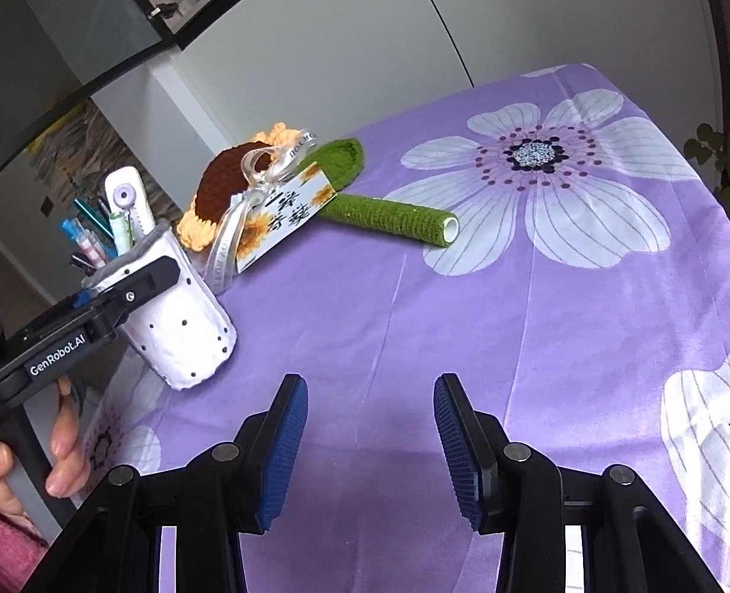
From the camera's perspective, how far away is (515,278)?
0.180 meters

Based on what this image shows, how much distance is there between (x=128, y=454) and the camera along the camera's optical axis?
9.85 inches

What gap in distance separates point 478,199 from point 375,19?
48.7cm

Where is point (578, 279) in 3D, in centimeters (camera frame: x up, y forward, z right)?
(0.8, 15.9, 10.5)

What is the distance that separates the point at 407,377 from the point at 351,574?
0.098m

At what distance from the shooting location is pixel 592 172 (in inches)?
7.80

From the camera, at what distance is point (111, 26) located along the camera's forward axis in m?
0.446

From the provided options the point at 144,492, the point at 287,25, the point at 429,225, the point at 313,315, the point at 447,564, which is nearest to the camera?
the point at 144,492

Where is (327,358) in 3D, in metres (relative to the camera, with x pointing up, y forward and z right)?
(-0.037, 0.212, -0.022)

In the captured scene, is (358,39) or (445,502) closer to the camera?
(445,502)

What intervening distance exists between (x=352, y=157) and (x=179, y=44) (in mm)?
605

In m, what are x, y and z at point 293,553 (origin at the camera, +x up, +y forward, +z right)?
(-0.119, 0.137, -0.034)

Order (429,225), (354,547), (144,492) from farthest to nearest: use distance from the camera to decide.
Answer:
(429,225), (354,547), (144,492)

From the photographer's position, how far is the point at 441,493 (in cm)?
12.8

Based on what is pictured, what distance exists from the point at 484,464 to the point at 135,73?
887 millimetres

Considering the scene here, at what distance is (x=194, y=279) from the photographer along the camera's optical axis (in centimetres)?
21.3

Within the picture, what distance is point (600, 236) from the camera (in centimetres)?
16.6

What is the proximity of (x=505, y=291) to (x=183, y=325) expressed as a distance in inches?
7.45

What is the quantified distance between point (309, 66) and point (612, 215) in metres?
0.624

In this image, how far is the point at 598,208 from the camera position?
179 mm

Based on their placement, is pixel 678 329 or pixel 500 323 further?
pixel 500 323

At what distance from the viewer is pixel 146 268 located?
0.576 feet

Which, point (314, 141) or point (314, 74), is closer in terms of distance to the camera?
point (314, 141)
